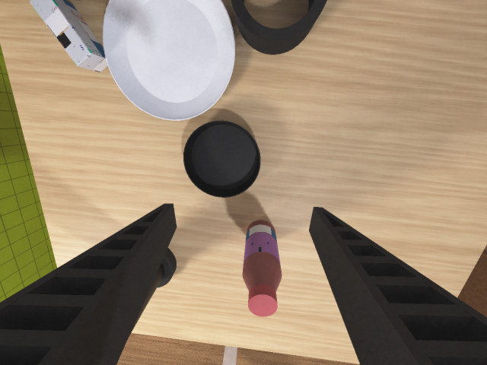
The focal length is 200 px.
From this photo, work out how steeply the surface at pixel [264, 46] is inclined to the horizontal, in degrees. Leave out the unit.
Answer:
90
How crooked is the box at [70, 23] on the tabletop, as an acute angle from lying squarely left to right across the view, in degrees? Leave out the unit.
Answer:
59
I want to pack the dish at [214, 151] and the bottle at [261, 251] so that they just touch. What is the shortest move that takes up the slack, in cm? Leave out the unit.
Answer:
6.0
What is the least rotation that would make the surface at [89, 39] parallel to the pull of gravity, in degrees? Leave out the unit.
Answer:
0
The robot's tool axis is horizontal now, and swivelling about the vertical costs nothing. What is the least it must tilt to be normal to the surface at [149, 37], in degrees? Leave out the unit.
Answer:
90
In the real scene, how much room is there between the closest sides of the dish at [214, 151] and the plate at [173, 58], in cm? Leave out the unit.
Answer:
1.4
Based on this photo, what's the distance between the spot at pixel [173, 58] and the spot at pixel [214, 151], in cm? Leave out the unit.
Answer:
12.9
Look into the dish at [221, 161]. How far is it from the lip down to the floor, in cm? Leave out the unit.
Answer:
2.0
